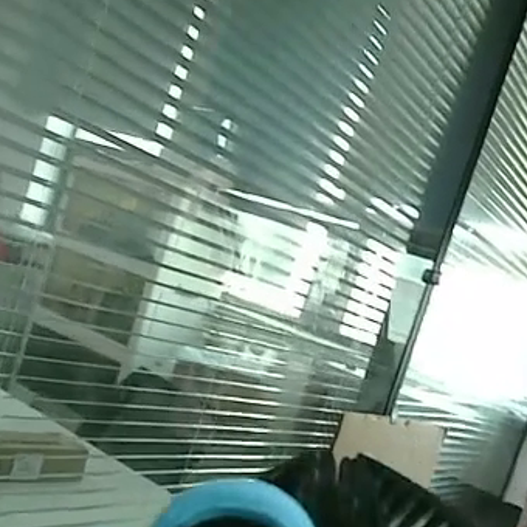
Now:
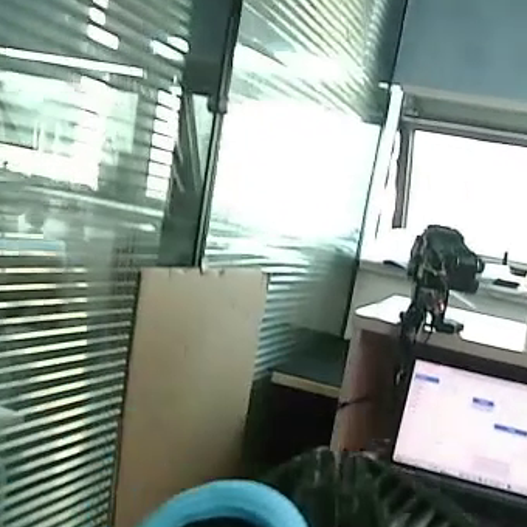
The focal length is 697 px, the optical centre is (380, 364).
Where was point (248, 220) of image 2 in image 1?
[436, 379]
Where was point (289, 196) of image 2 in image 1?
[475, 360]
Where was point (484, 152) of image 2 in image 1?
out of view
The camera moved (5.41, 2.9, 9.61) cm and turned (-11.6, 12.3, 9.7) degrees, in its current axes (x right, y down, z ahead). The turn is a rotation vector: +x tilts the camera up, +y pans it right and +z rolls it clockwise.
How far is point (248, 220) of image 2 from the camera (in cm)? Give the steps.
Match in image 1: (436, 379)
Lens distortion: small
Without the rotation = (436, 379) rotated by (11.6, -12.3, -9.7) degrees = (275, 239)
Shift in x = 275 − 248 = 27 px
Pixels from centre = 275 − 380 = -105 px
Depth = (focal length × move right − pixels from centre × move ahead) / shift = (697 × 5.41 − (-105) × 9.61) / 27 = (3770.77 − (-1009.05)) / 27 = 4779.82 / 27 = 177.0 cm
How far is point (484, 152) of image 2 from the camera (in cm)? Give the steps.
Match in image 1: out of view, so can't triangulate
Depth by eye ≈ 259.0 cm
